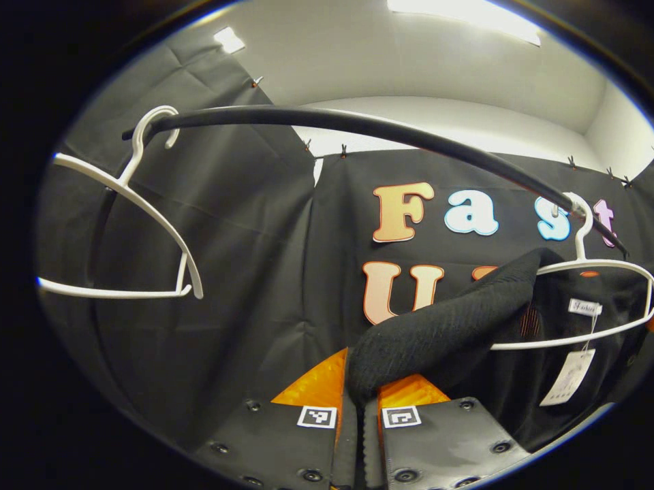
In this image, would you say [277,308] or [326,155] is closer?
[277,308]

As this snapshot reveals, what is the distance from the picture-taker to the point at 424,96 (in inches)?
59.29

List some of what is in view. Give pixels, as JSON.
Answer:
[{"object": "black sweater", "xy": [444, 330]}]

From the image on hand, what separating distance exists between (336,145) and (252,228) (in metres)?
0.872

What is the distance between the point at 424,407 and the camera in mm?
61

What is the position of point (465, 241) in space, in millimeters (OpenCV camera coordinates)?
(548, -18, 740)

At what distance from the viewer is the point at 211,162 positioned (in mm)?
560

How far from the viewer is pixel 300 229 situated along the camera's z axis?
1.023 meters

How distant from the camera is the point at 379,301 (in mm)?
814

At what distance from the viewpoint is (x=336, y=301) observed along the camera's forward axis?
940 mm

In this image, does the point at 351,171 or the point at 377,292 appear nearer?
the point at 377,292

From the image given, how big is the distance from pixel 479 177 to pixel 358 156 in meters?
0.669

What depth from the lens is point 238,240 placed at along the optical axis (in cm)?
69.2

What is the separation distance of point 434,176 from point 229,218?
2.966 feet

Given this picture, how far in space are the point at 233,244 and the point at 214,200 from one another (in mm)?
175

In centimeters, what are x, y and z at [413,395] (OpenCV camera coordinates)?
(3.6, 7.8, 7.1)

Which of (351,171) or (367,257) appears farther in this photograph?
(351,171)

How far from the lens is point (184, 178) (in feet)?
1.584
